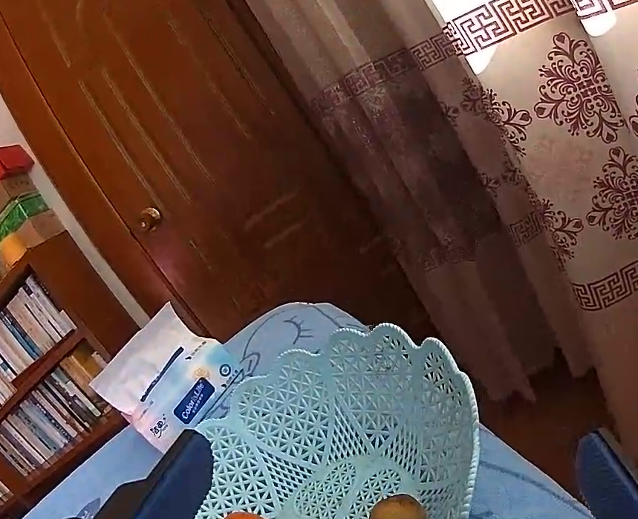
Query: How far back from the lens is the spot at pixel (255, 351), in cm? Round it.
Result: 48 centimeters
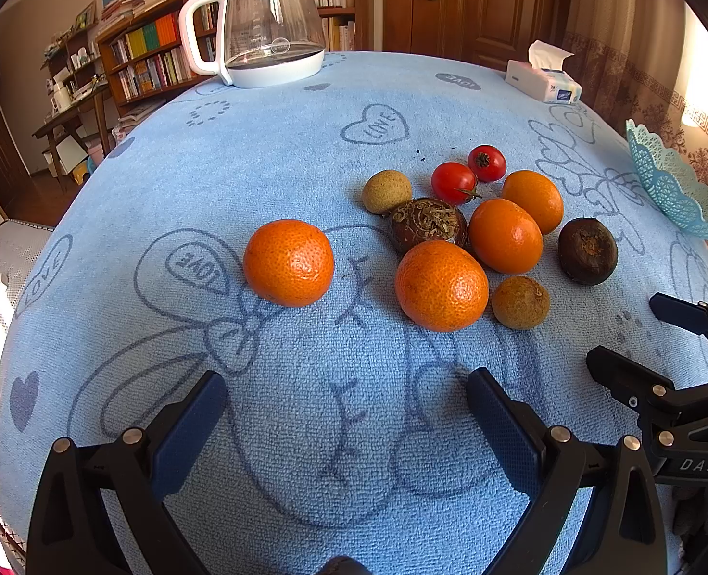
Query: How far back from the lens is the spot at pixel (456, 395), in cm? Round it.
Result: 11 centimeters
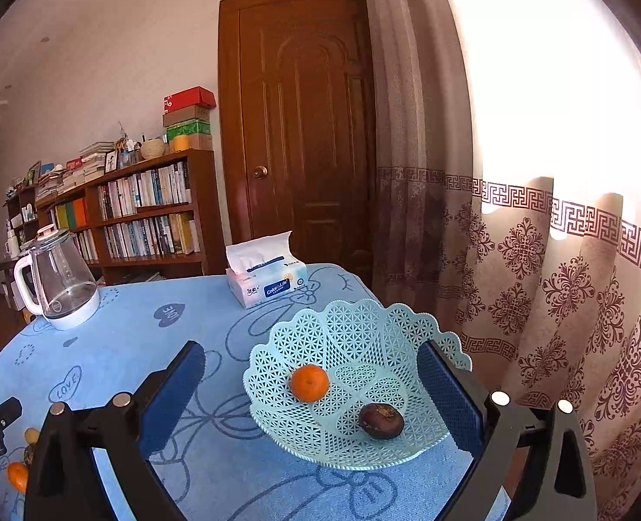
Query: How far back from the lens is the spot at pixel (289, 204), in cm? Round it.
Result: 136 centimeters
